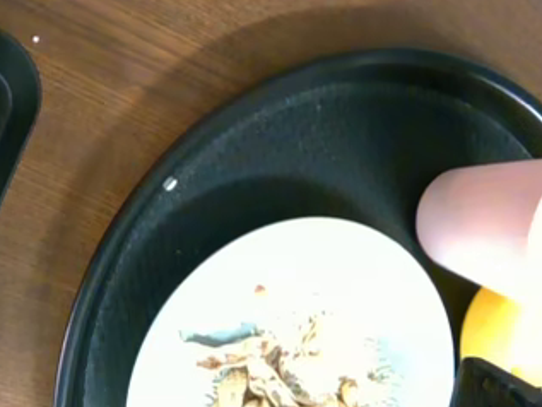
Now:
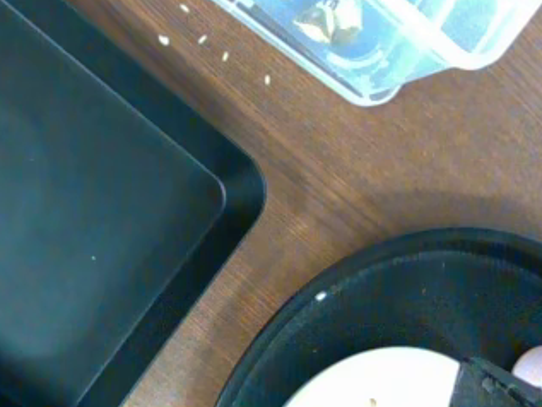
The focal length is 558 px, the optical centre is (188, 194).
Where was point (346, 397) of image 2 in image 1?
[226, 294]
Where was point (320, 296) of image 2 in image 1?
[169, 185]
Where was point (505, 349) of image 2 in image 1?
[406, 186]
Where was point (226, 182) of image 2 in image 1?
[1, 71]
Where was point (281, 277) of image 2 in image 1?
[115, 175]
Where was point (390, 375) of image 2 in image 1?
[277, 254]
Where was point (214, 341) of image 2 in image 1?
[49, 274]
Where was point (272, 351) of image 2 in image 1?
[122, 268]
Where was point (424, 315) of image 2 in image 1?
[305, 172]
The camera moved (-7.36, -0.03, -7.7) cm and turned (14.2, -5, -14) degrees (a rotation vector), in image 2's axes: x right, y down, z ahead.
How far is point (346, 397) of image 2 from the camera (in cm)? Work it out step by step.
Same point in image 1: (226, 294)
Lens distortion: small
Corrected for the turn = (226, 294) rotated by (-14.2, 5, 14) degrees = (235, 460)
Shift in x = 235 − 346 = -111 px
Pixels from centre = 235 − 188 = 47 px
Depth = (focal length × move right − pixels from centre × move ahead) ÷ shift = (558 × (-7.36) − 47 × (-7.7)) ÷ (-111) = (-4106.88 − (-361.9)) ÷ (-111) = -3744.98 ÷ (-111) = 33.7 cm
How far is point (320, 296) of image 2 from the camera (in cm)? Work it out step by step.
Same point in image 1: (169, 185)
Lens distortion: small
Corrected for the turn = (169, 185) rotated by (-14.2, 5, 14) degrees = (203, 326)
Shift in x = 203 − 320 = -117 px
Pixels from centre = 203 − 188 = 15 px
Depth = (focal length × move right − pixels from centre × move ahead) ÷ shift = (558 × (-7.36) − 15 × (-7.7)) ÷ (-117) = (-4106.88 − (-115.5)) ÷ (-117) = -3991.38 ÷ (-117) = 34.1 cm
